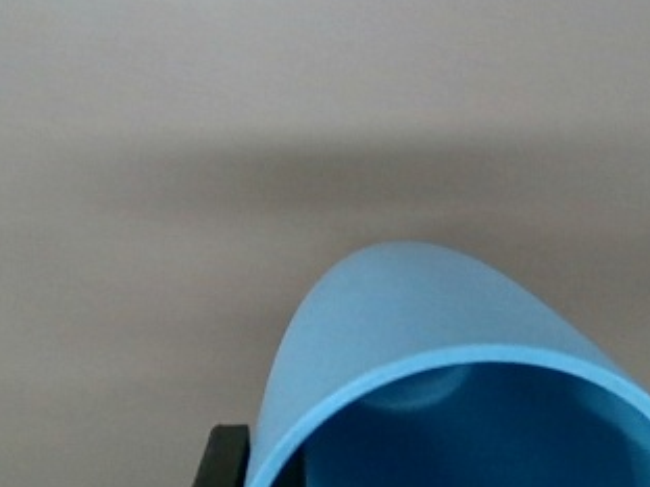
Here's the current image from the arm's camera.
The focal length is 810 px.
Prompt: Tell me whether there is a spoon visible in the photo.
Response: No, there is no spoon in view.

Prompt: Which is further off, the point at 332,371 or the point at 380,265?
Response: The point at 380,265

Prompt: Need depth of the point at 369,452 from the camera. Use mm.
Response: 228 mm

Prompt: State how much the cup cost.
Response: Can't tell from the photo.

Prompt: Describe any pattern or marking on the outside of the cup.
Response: The visible outside is plain blue, with no printed pattern.

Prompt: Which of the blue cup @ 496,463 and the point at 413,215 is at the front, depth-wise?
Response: The blue cup @ 496,463

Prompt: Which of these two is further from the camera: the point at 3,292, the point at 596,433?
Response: The point at 3,292

